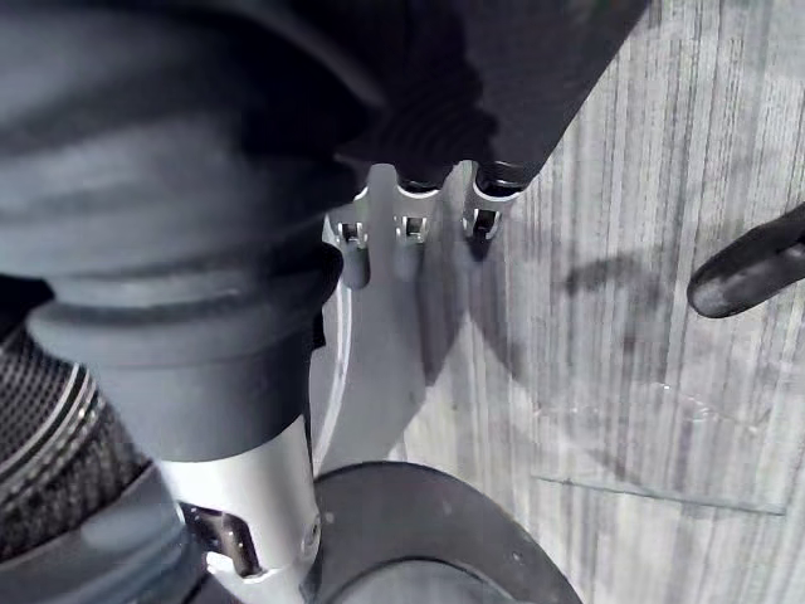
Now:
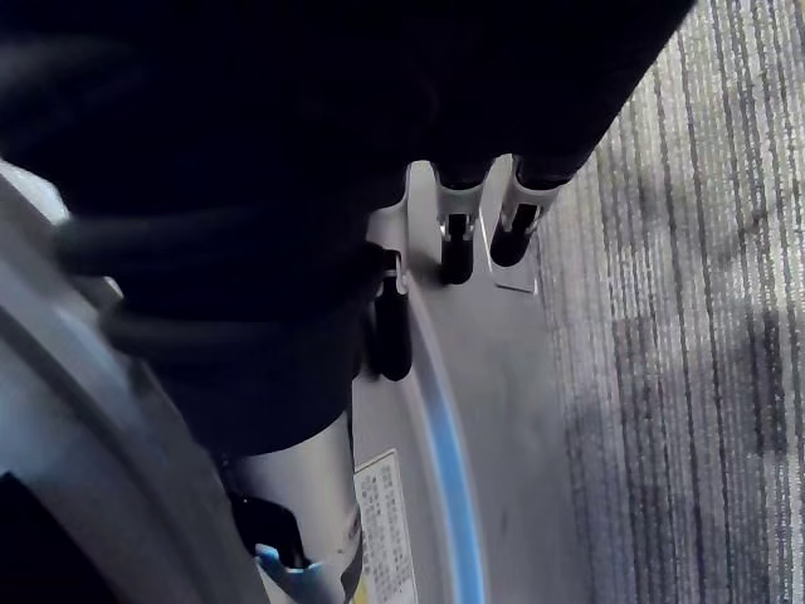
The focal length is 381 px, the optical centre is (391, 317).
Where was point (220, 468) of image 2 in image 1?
on the gripper
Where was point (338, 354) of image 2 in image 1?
on the gripper
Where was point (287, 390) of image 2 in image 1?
on the gripper
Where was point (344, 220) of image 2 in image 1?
on the gripper
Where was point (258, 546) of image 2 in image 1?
on the gripper
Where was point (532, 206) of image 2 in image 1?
on the gripper
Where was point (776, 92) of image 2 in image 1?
out of view
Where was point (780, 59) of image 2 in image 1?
out of view
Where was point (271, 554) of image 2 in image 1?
on the gripper
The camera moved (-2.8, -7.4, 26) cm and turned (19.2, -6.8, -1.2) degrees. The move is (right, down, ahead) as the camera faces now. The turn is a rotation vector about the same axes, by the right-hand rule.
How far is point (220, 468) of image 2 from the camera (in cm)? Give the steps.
In image 1: it moves with the camera, so can't triangulate
Estimated depth ≈ 6.2 cm
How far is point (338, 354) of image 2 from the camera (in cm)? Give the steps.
In image 1: it moves with the camera, so can't triangulate
Estimated depth ≈ 6.0 cm
